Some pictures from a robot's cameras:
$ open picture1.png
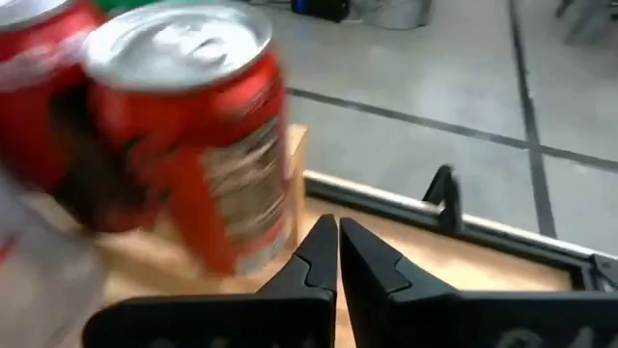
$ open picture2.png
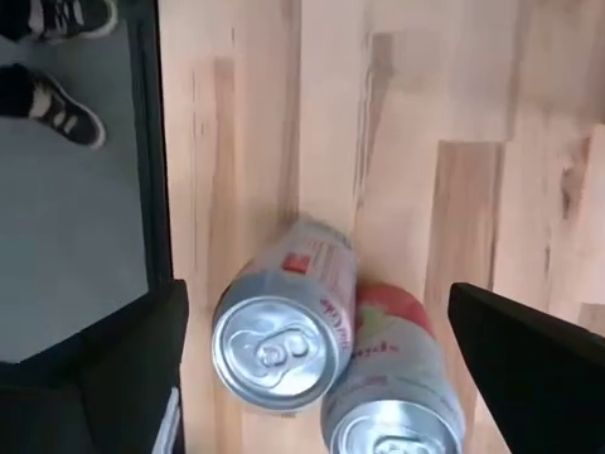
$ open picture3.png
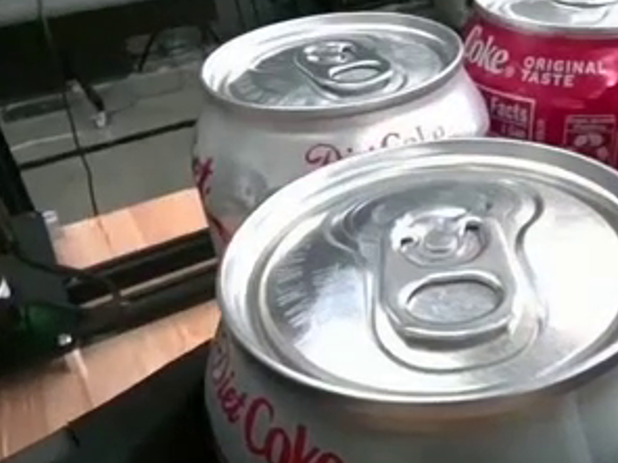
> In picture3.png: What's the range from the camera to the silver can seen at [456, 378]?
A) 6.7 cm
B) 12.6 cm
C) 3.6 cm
A
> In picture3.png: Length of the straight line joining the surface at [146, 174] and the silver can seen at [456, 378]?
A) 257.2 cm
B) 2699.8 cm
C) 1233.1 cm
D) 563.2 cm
A
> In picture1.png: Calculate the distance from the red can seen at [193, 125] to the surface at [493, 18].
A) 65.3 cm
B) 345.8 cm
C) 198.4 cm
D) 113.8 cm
B
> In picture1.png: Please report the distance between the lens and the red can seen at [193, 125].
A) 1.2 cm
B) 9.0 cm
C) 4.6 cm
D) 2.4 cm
B
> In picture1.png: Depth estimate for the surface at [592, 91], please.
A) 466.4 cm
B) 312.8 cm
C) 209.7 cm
C
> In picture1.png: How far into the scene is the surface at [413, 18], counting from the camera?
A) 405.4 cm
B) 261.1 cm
B
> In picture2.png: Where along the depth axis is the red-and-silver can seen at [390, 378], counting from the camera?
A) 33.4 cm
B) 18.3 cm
B
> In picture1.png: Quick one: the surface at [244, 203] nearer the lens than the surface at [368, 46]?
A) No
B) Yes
B
